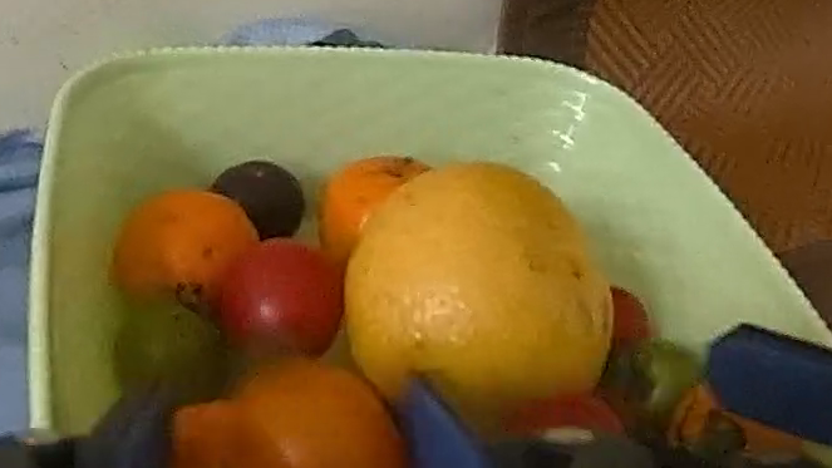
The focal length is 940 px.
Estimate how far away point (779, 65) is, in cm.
33.6
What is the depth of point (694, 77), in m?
0.324
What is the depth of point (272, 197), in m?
0.248
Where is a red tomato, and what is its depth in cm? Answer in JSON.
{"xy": [282, 290], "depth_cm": 20.4}
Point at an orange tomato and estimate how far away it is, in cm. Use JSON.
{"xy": [318, 449], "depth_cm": 15.2}
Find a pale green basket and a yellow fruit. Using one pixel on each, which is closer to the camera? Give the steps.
Pale green basket: at (137, 126), depth: about 25.1 cm
Yellow fruit: at (471, 290), depth: about 18.1 cm
Comparison: 18.1 < 25.1
Answer: yellow fruit
